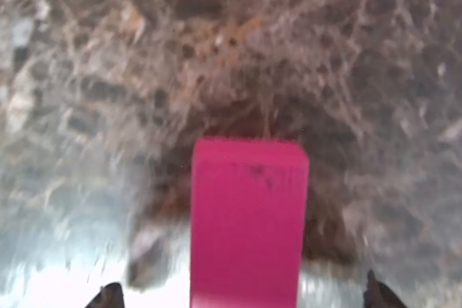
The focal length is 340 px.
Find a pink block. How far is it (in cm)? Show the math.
Position in the image: (251, 176)
Edge pixels: (191, 259), (300, 264)
Apparent span = sqrt((300 - 191)**2 + (264 - 259)**2) = 109 px
Physical span ~ 2.7 cm
Distance from the camera = focal length * physical span / apparent span = 340 * 2.7 / 109 = 8.4 cm
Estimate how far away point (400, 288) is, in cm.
10.5
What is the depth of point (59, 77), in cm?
9.1
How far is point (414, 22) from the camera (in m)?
0.090
